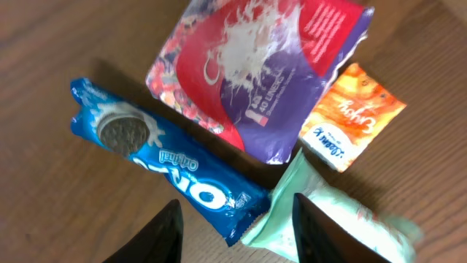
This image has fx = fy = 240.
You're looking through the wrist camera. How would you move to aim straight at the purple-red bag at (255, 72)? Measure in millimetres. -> right by 17, up by 39
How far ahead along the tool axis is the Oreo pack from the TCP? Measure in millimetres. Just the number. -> 86
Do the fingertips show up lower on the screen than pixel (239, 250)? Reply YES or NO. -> NO.
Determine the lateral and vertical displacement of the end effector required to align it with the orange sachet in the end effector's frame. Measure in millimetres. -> right by 93, up by 4
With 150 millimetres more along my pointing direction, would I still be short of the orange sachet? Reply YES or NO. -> NO.
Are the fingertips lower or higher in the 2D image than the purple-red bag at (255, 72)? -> Lower.
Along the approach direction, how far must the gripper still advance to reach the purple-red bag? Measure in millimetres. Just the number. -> 96
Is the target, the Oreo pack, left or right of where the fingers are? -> left
